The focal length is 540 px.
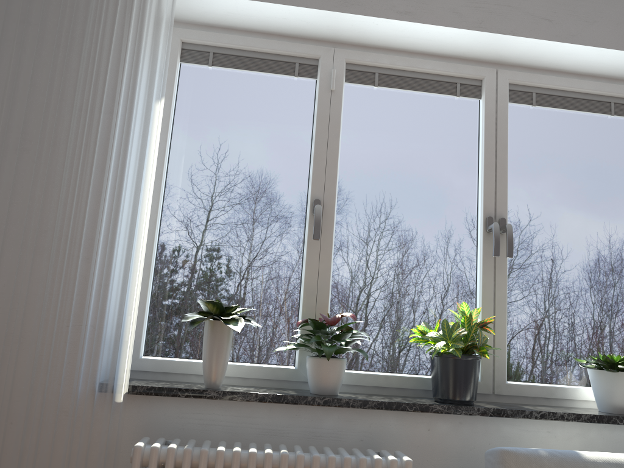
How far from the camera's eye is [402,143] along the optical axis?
241 cm

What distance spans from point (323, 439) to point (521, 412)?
0.73 m

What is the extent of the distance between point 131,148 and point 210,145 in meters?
0.45

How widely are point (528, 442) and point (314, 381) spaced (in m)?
0.81

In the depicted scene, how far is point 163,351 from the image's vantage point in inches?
84.1

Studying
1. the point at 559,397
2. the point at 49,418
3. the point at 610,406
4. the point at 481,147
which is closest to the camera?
the point at 49,418

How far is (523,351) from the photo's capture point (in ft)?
7.55

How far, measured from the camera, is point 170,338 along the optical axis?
215cm

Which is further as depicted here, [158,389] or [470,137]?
[470,137]

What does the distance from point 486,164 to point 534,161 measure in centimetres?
25

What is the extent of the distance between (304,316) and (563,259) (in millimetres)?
1187

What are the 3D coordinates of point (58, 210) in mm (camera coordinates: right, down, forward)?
(-871, -113, 1858)

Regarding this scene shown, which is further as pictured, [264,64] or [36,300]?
[264,64]

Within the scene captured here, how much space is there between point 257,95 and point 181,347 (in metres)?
1.12

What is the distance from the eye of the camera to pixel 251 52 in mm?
2378

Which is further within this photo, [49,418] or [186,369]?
[186,369]

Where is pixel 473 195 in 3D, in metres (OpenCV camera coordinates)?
(0.72, -0.21, 2.40)

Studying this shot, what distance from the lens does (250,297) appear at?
2211mm

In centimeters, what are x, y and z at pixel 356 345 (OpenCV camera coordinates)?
(18, 42, 223)

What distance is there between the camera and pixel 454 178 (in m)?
2.40

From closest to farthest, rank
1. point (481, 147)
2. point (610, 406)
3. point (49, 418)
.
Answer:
1. point (49, 418)
2. point (610, 406)
3. point (481, 147)

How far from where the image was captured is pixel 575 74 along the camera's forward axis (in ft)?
8.31

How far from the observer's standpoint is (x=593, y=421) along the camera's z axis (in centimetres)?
199
